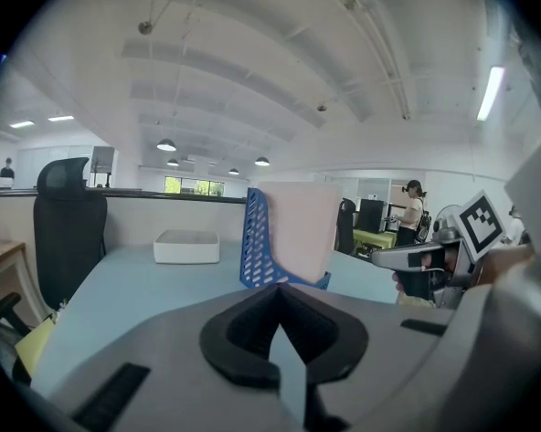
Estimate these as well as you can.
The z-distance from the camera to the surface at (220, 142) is 4.64 m.
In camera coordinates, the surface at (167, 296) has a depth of 0.30 m.
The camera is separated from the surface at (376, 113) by 2.37 m.
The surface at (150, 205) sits 0.54 m from the camera.
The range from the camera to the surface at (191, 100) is 2.66 m.
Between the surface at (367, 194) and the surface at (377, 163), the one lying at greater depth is the surface at (367, 194).
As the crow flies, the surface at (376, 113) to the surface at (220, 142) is 4.99 m.
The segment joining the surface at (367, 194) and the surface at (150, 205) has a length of 5.35 m.
